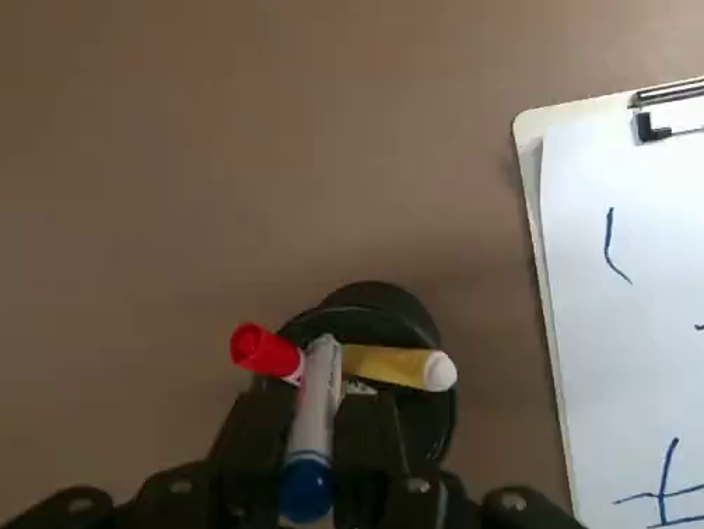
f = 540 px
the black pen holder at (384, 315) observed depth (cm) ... 23.1
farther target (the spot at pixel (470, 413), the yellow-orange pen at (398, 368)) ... spot at pixel (470, 413)
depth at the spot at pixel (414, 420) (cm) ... 24.0
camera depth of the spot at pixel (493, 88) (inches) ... 12.0
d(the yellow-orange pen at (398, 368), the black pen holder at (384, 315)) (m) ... 0.026
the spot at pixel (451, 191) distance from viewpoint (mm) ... 314
